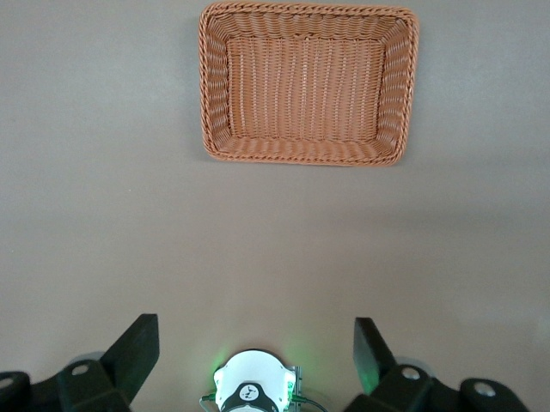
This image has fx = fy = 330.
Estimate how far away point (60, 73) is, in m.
0.601
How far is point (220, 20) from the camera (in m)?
0.529
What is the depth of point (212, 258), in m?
0.695
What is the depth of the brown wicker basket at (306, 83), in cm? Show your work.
Physical size ≈ 34.4 cm
Opposite edges: (200, 79), (413, 87)
Size in the image = √((413 - 200)² + (87 - 79)²) = 213 px
Distance from the camera = focal length · physical size / size in the image = 330 · 34.4 / 213 = 53.3 cm
